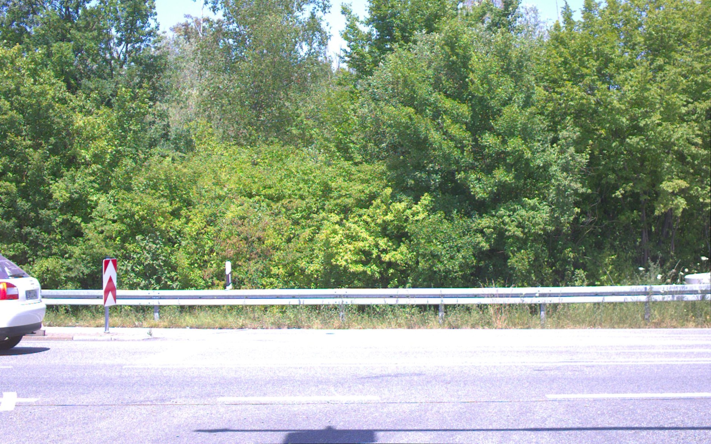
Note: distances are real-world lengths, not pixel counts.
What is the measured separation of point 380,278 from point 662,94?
705 cm

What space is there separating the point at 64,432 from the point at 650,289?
1697 centimetres

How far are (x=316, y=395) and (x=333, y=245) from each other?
16.5 m

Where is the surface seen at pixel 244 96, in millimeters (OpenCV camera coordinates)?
(-3287, -3635, 38404)

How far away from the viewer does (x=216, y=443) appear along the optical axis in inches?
352

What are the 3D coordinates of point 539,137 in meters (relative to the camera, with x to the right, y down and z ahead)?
(3.85, -1.65, 26.20)

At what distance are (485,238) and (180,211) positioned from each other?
709 centimetres

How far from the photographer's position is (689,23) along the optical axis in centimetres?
2777

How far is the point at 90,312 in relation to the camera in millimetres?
16561

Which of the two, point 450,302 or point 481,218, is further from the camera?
point 481,218

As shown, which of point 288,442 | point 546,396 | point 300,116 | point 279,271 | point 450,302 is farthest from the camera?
point 300,116

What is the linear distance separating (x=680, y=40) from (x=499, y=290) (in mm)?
7314

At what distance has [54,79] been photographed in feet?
101

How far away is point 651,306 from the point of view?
82.5 ft

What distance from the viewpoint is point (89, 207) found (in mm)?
29756

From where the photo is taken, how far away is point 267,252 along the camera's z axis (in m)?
28.0

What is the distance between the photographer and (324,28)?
39.3m

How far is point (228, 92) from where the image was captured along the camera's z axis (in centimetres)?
3776

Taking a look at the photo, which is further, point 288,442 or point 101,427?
point 101,427

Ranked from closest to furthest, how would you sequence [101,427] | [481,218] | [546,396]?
[101,427]
[546,396]
[481,218]

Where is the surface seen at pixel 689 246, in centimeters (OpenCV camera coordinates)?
(822, 69, 3100)

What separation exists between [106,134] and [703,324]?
14.6 metres

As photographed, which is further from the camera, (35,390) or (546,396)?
(35,390)
